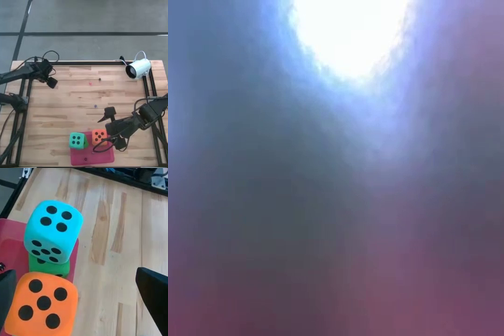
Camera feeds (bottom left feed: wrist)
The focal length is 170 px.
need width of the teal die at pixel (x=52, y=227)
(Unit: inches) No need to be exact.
Around 3 in, I'd say.
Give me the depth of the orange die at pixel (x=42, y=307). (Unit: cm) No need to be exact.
20 cm, roughly.
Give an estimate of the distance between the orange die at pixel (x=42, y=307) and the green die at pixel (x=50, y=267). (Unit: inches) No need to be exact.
They're about 5 in apart.
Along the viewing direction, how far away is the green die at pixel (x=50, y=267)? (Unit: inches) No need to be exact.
About 12 in from the camera.
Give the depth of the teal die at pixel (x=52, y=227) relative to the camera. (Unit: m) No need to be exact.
It's about 0.25 m away.
